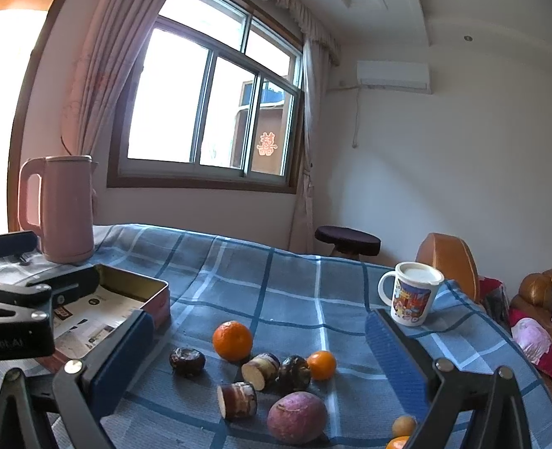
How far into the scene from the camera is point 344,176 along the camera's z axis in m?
2.652

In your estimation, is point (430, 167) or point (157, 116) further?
point (430, 167)

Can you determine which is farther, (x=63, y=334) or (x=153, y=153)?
(x=153, y=153)

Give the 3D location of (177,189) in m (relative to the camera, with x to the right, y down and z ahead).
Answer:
(-0.599, -0.217, 1.473)

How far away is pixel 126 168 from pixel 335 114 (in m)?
2.262

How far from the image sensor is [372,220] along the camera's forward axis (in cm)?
251.8

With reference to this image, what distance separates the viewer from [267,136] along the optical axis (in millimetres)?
2295

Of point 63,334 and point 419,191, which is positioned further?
point 419,191

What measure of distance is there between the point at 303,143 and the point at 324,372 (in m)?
2.497

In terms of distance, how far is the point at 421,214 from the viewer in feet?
7.256

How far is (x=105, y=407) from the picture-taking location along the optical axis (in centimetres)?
5.4

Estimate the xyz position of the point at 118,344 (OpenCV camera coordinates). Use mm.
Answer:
(-57, 44, 73)

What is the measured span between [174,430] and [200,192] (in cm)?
159.4

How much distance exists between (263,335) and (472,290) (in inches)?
45.66

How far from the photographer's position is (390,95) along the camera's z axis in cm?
224.8

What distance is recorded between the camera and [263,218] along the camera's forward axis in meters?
2.288

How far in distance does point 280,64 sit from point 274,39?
0.980 feet

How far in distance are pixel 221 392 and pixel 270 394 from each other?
6.5cm

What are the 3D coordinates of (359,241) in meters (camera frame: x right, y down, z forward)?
(0.714, 0.139, 2.086)

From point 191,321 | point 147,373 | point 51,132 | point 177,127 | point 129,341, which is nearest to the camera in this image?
point 129,341

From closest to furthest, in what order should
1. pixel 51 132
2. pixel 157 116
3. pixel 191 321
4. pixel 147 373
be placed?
pixel 147 373
pixel 191 321
pixel 51 132
pixel 157 116

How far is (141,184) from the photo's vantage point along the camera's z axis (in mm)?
1255

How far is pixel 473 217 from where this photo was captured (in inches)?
74.40
